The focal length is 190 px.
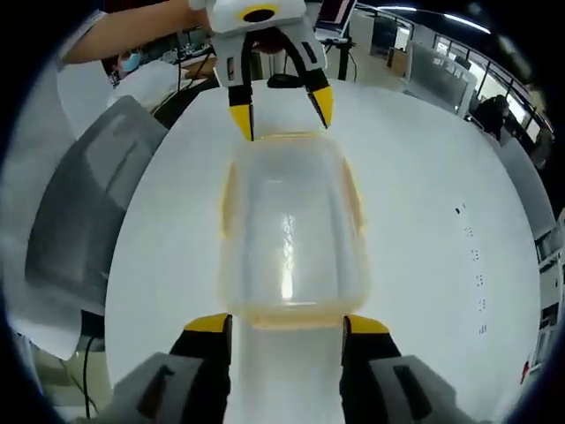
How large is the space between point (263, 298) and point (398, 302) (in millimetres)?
154

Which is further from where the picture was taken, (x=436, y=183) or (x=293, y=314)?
(x=436, y=183)

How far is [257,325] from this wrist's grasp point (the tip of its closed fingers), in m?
0.076

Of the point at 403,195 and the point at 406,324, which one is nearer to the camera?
the point at 406,324

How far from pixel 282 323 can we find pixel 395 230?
6.99 inches

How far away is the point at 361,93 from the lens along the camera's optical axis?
401mm

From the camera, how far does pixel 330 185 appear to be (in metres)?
0.245

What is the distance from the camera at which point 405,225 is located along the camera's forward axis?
21.3cm

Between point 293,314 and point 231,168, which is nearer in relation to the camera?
point 293,314

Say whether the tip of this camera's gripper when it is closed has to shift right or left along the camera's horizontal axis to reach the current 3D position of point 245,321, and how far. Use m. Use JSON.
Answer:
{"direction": "left", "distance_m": 0.052}

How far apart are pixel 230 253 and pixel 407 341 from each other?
0.772 feet

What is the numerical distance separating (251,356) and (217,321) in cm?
10.4

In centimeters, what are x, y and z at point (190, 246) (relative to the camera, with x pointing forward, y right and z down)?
(21.4, -11.9, 2.6)

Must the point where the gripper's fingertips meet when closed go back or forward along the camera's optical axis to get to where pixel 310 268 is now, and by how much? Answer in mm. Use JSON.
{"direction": "forward", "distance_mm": 69}

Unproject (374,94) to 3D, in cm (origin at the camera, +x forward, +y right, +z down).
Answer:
(40.6, 27.2, -39.9)

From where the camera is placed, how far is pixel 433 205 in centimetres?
22.5

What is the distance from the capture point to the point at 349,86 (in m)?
0.426

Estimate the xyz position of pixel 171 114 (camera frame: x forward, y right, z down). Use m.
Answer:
(0.588, -0.489, -0.485)

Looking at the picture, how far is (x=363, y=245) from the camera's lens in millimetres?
205

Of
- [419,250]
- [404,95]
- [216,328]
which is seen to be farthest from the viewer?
[404,95]

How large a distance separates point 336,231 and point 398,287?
102 mm

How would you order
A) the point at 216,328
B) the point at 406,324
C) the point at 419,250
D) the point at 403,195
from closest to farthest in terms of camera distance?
the point at 216,328
the point at 406,324
the point at 419,250
the point at 403,195

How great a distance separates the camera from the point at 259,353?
0.157 m

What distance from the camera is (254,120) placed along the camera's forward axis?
331mm

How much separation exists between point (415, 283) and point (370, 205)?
11.9cm

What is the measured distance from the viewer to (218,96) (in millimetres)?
416

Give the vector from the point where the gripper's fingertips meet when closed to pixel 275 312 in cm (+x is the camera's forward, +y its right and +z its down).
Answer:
(5.0, -2.0, 3.4)
